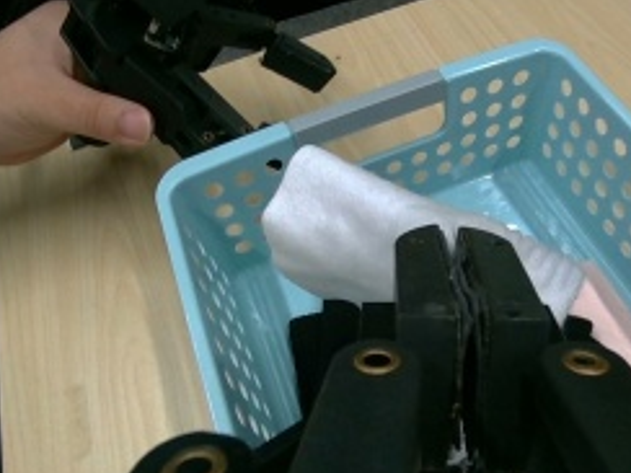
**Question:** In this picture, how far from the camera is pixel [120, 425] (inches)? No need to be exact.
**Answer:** 11 inches

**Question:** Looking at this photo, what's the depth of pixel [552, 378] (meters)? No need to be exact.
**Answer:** 0.06 meters

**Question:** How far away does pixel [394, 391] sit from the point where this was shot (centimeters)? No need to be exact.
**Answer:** 6 centimeters

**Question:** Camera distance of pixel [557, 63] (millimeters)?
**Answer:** 267 millimeters

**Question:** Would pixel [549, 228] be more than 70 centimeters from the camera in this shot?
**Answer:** Nope

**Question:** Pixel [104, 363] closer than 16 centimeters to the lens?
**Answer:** Nope

